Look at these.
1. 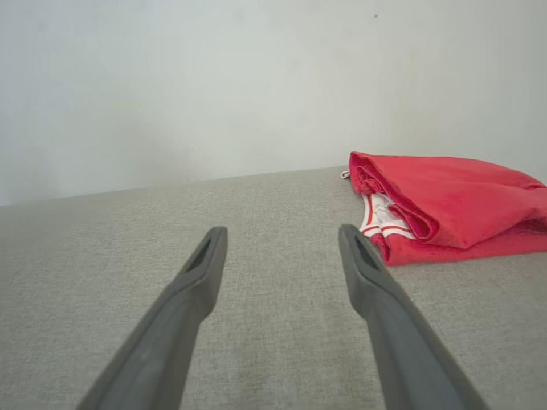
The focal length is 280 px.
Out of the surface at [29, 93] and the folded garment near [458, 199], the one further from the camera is the surface at [29, 93].
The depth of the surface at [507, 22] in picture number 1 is 48 cm.
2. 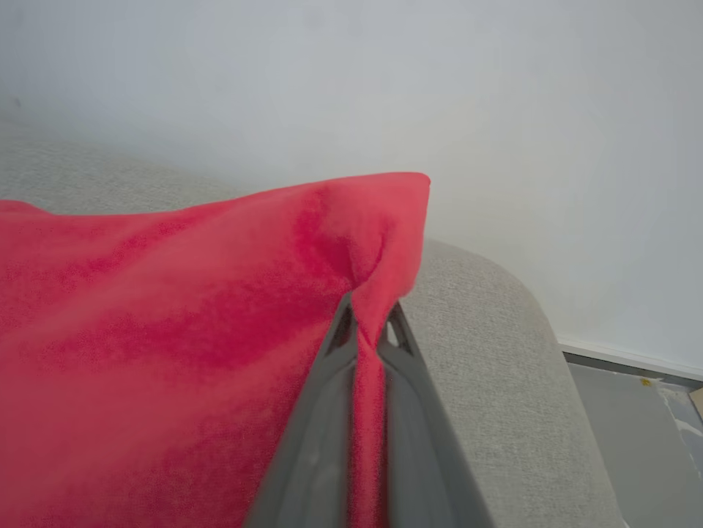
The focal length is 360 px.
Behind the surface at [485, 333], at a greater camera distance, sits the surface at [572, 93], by 8 cm.
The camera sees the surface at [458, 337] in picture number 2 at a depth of 23 cm.
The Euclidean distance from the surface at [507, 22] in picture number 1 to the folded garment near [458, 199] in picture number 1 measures 48 cm.
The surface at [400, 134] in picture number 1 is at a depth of 57 cm.
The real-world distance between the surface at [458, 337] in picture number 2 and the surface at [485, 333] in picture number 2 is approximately 3 cm.
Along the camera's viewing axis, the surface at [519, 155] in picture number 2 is 37 cm out.
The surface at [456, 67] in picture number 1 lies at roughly 51 cm from the camera.
